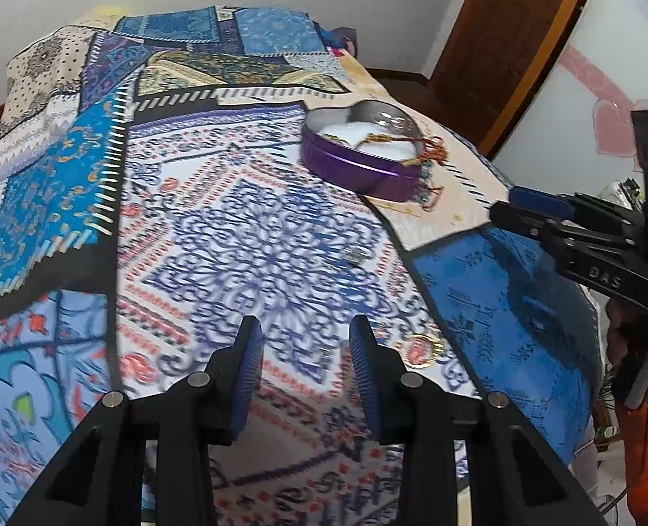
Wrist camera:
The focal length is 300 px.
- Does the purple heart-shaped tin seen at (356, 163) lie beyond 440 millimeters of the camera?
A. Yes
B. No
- B. No
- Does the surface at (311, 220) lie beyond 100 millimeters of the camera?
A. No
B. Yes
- B. Yes
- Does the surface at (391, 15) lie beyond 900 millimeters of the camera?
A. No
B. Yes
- B. Yes
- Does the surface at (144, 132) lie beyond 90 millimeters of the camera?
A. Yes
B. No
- A. Yes
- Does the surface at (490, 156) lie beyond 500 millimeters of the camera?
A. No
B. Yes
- B. Yes
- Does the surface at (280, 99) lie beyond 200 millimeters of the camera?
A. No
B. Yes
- B. Yes
